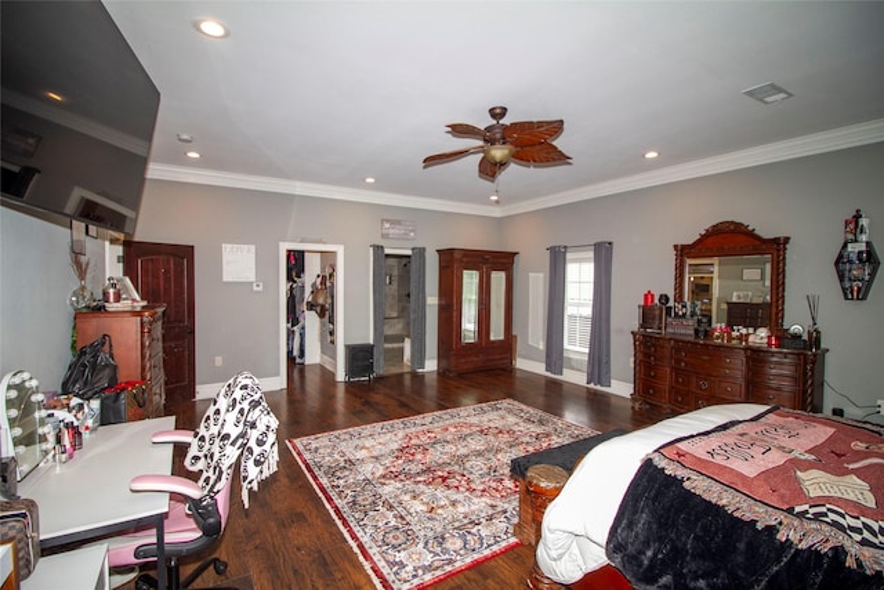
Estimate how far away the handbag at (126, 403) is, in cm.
252.1
